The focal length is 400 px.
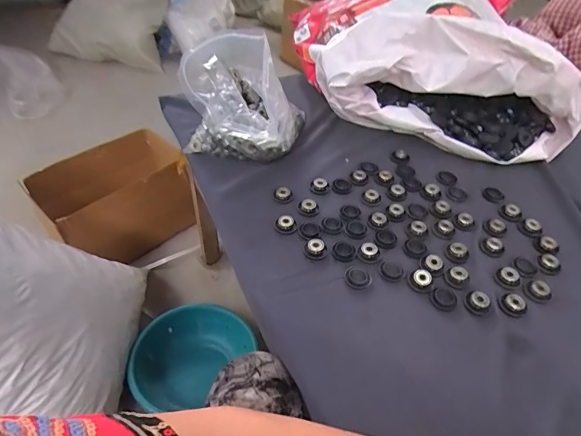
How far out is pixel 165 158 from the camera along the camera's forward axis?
1208mm

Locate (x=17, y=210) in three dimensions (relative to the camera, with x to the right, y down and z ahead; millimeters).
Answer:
(-599, -17, 869)

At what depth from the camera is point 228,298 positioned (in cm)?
105.8

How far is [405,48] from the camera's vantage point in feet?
2.227

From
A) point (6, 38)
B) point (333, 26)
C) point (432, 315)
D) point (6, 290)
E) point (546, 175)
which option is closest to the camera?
point (432, 315)

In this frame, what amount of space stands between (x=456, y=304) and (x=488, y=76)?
0.391 meters

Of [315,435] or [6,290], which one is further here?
[6,290]

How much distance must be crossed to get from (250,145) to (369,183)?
0.204 m

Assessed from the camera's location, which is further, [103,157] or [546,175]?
[103,157]

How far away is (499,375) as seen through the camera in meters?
0.435

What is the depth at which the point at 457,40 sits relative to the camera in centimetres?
63.5

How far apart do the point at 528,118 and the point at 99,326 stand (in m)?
0.880

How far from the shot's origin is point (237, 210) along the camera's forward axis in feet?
1.991

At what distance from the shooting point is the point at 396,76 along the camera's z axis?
0.683 metres

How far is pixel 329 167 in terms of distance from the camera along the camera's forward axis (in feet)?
2.247

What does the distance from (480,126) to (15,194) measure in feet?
3.286

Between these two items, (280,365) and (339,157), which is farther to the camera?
(339,157)

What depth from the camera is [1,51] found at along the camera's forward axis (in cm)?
148.2

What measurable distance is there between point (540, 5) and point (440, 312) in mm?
885

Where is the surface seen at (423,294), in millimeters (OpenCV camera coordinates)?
(168, 97, 503)

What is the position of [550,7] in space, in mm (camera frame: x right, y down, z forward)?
(565, -457, 863)

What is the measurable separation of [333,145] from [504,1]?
25.13 inches

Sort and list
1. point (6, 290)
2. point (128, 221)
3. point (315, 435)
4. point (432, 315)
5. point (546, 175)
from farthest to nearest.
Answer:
1. point (128, 221)
2. point (546, 175)
3. point (6, 290)
4. point (432, 315)
5. point (315, 435)
